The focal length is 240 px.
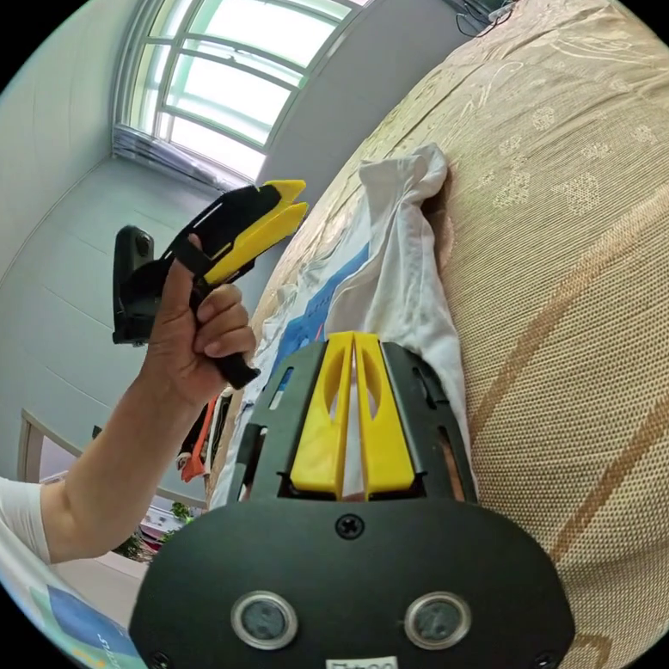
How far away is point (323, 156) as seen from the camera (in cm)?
220.2

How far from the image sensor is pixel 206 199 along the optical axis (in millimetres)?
2787

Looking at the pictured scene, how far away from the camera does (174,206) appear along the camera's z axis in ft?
8.274

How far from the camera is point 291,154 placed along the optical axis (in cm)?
227.3

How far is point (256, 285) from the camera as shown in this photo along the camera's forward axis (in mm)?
2919

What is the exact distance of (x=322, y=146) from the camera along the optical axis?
6.928 feet

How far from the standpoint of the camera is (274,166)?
246.0 centimetres

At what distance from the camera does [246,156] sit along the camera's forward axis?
251.9 centimetres
